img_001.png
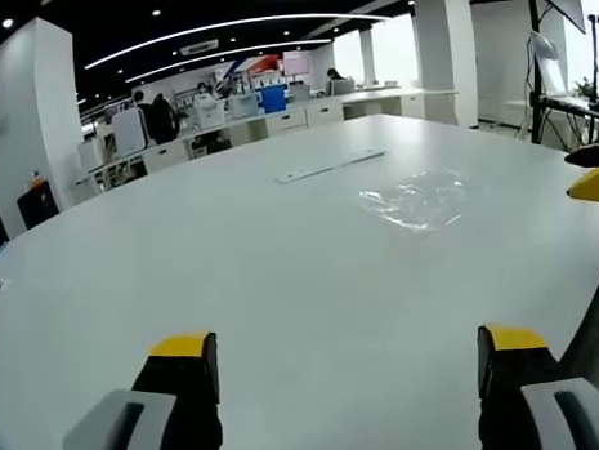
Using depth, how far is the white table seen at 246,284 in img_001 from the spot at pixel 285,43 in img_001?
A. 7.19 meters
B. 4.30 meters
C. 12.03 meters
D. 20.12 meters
A.
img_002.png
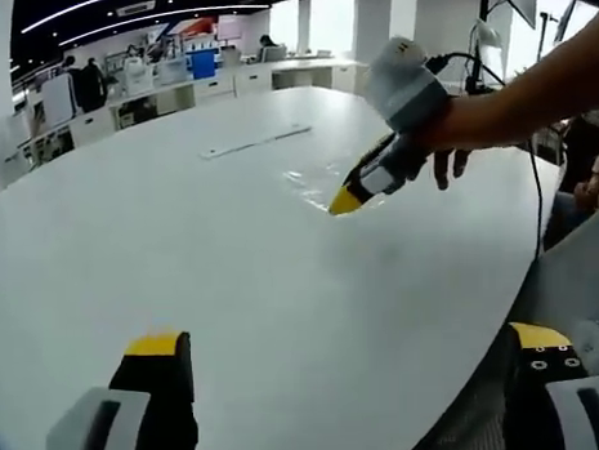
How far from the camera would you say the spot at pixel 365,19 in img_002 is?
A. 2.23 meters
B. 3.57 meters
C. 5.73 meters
B.
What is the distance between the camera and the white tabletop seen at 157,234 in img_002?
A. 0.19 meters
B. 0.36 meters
B.
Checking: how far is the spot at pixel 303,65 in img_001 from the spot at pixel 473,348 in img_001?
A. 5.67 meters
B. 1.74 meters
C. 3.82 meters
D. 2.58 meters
A.
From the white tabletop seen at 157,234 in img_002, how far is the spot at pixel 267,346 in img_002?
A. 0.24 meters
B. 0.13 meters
A.
